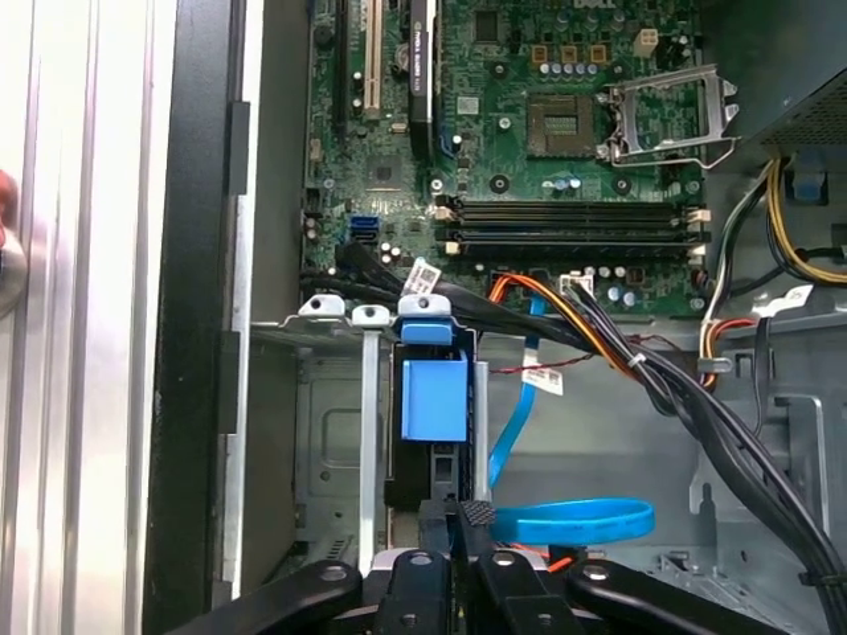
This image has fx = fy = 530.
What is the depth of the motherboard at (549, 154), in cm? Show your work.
True size ≈ 23.2 cm
Endpoints: (307, 147), (694, 159)
Apparent size = sqrt((694 - 307)^2 + (159 - 147)^2) = 387 px
Depth = focal length * true size / apparent size = 530 * 23.2 / 387 = 31.8 cm
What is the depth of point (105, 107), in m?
0.354
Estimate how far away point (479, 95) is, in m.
0.330
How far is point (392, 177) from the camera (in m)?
0.325
